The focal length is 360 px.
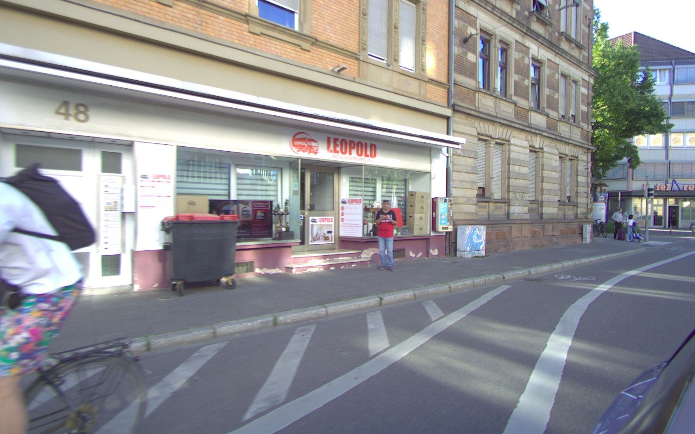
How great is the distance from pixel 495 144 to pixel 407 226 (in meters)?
5.42

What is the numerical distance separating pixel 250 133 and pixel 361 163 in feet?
10.3

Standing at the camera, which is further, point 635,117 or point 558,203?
point 635,117

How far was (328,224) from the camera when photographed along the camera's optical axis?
987cm

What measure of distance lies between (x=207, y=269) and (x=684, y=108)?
48.2 metres

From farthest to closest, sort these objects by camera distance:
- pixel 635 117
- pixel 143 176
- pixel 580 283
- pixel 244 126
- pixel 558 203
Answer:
pixel 635 117 → pixel 558 203 → pixel 580 283 → pixel 244 126 → pixel 143 176

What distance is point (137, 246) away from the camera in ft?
20.7

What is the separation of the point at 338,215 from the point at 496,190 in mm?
7150

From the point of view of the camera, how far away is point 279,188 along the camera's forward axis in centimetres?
890

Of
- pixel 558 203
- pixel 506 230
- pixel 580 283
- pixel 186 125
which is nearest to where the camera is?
pixel 186 125

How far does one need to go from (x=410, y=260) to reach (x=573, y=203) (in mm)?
12019

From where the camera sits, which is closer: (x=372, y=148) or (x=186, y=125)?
(x=186, y=125)

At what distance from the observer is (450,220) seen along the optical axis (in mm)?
11154

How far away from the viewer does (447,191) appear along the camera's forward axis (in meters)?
11.5

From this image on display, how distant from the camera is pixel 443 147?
11.3 metres

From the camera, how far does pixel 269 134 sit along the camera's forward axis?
7857mm

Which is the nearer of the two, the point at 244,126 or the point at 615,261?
the point at 244,126

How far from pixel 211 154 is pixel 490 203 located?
9.95 meters

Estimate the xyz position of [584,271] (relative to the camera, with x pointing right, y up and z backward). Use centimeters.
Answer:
(632, -140, -971)

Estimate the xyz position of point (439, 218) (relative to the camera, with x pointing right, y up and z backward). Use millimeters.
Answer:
(2776, -50, -10916)

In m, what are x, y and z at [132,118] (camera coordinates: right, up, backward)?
(-3.76, 1.66, -6.24)

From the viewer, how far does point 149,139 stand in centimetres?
638

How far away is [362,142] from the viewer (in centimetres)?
937
